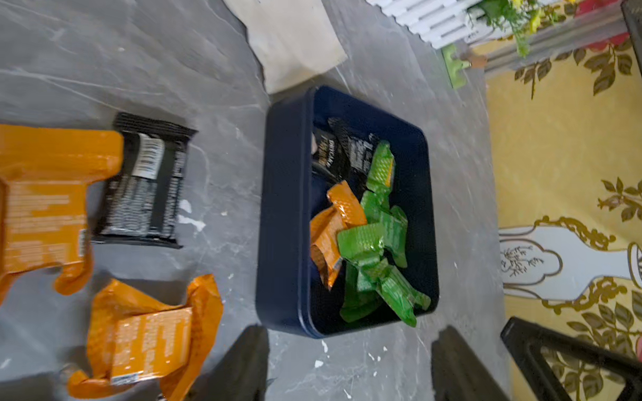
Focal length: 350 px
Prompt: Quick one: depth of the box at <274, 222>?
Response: ~284 mm

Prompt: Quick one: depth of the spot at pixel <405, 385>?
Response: ~414 mm

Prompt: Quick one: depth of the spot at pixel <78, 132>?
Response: ~210 mm

